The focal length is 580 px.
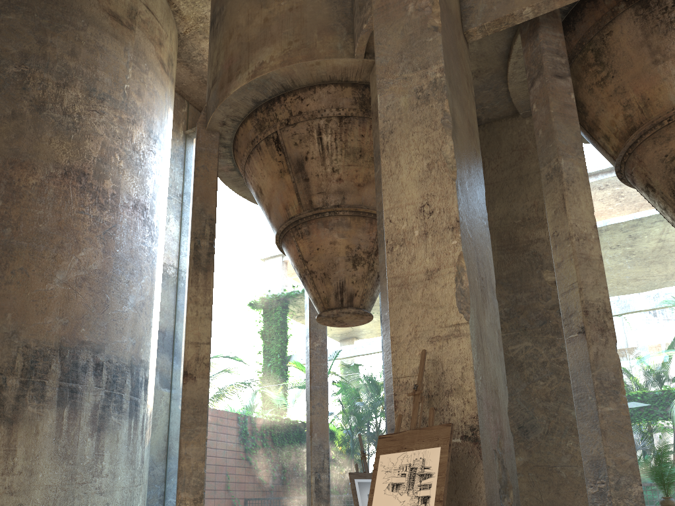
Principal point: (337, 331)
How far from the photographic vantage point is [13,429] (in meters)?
8.04

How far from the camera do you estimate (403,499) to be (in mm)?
3588

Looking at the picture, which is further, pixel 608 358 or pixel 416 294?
pixel 608 358

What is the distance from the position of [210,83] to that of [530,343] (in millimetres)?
5796

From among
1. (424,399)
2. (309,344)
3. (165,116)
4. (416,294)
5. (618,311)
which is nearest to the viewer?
(424,399)

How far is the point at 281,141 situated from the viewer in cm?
784

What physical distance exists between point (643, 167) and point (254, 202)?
6.28 m

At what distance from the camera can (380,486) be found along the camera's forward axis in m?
3.82

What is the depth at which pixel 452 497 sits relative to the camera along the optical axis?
3958 mm

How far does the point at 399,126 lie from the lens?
4.94 metres

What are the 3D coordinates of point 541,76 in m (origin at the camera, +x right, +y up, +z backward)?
(2.13, 2.66, -6.04)

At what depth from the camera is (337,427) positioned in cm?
3980

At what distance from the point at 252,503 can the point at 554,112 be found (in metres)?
33.5

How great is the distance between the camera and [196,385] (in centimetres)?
728

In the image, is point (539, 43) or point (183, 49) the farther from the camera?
point (183, 49)

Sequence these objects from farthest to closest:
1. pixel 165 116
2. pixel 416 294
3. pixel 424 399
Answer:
pixel 165 116 → pixel 416 294 → pixel 424 399

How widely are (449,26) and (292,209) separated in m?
3.33

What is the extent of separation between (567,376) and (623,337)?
47396mm

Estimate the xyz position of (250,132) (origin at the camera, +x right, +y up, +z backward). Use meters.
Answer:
(-1.22, 2.80, -8.14)

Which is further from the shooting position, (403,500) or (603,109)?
(603,109)

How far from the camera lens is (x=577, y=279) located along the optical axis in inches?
209

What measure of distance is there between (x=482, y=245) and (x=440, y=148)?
0.93m

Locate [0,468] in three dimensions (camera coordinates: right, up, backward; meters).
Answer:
(-4.56, -1.85, -7.83)
